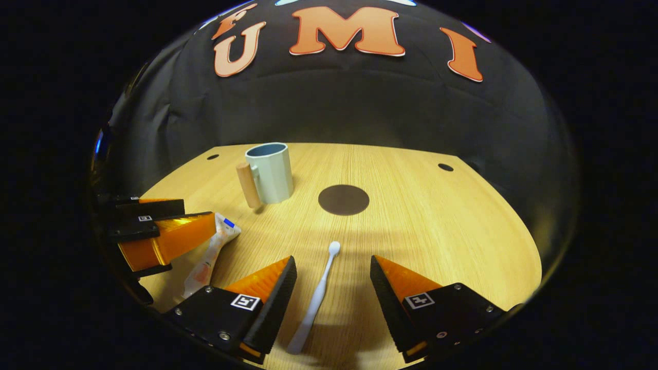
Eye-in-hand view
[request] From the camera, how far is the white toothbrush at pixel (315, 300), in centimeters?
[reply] 12.1 cm
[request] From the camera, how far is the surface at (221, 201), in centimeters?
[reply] 26.8 cm
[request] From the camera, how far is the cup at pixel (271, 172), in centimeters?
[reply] 22.7 cm
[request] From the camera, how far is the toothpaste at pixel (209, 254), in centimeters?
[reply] 13.1 cm
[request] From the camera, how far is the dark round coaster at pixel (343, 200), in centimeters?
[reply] 26.2 cm
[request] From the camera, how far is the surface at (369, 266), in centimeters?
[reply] 15.8 cm
